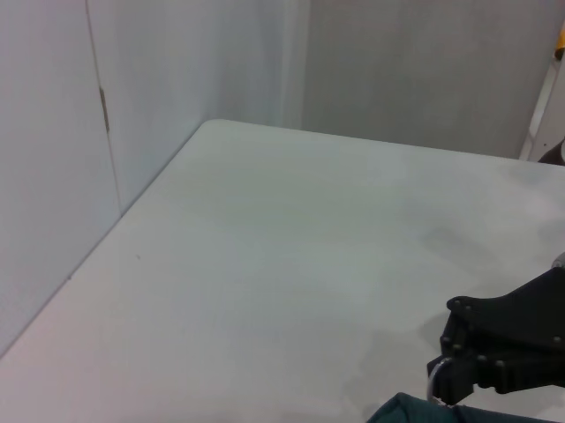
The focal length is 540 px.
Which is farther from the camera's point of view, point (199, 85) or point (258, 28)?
point (258, 28)

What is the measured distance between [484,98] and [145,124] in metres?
1.30

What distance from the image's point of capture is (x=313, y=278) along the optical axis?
52.9cm

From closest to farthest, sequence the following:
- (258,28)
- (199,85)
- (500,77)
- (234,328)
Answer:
(234,328) < (199,85) < (258,28) < (500,77)

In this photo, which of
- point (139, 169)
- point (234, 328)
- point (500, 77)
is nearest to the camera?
point (234, 328)

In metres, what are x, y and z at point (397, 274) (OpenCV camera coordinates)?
(0.121, 0.061, 0.539)

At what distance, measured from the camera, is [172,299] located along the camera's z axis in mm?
497

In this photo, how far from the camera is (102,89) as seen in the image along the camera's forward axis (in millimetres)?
503

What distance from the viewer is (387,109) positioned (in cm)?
167.8

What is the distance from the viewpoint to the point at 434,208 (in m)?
0.64

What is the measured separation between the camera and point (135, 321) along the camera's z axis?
0.47 meters

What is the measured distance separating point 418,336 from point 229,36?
567mm

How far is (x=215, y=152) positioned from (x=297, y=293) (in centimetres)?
28.2

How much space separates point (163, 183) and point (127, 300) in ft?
0.64

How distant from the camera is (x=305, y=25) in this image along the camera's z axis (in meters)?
1.50

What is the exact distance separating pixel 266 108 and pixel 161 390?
0.86 m

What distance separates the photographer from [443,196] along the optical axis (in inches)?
26.07

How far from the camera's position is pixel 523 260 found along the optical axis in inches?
22.32

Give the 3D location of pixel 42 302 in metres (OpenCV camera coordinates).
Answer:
(-0.203, 0.077, 0.471)

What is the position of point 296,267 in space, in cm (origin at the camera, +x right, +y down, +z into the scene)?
(1.9, 5.4, 54.1)

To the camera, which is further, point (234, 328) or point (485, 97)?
point (485, 97)

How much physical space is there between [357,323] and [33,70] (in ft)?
1.10

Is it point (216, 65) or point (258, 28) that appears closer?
point (216, 65)
